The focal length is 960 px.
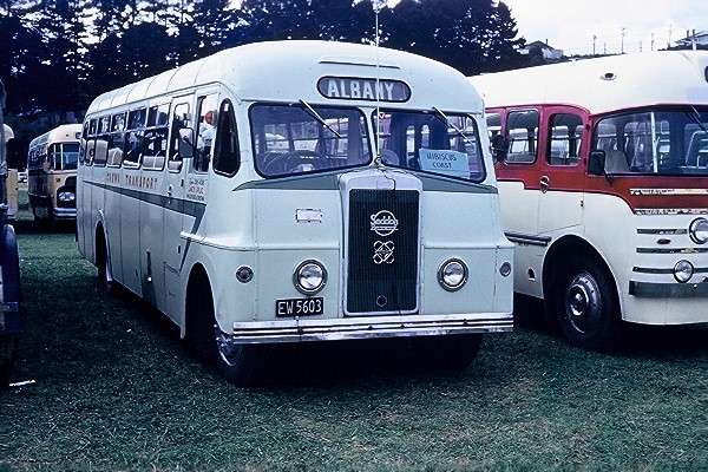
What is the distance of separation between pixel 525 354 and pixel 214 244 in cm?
350

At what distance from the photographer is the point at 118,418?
7.07 meters

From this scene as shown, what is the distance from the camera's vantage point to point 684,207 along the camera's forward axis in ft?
29.1

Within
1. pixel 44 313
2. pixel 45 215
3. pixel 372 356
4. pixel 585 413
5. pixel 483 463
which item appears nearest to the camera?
pixel 483 463

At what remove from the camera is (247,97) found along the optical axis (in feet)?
25.1

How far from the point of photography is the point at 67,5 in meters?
38.8

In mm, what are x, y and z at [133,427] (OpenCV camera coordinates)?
(-1574, 1372, 6844)

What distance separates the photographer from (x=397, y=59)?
8.23 metres

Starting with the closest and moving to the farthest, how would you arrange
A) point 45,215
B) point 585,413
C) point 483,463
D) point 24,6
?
point 483,463 < point 585,413 < point 45,215 < point 24,6

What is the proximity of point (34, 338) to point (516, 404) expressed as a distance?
512cm

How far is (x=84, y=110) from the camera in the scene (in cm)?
4019

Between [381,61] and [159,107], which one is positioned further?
[159,107]

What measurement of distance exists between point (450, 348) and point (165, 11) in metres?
36.7

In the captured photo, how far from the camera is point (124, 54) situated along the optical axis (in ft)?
129

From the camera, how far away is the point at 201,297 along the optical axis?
336 inches

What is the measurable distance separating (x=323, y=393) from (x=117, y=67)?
112 feet

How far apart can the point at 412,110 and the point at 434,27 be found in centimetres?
3882

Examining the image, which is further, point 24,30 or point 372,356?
point 24,30

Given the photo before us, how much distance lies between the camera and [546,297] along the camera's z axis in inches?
410

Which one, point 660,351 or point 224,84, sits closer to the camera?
point 224,84

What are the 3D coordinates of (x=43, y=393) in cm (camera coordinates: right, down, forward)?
(-251, 127, 773)

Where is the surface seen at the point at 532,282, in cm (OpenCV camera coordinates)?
(199, 52, 1066)

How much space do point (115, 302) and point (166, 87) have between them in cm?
358
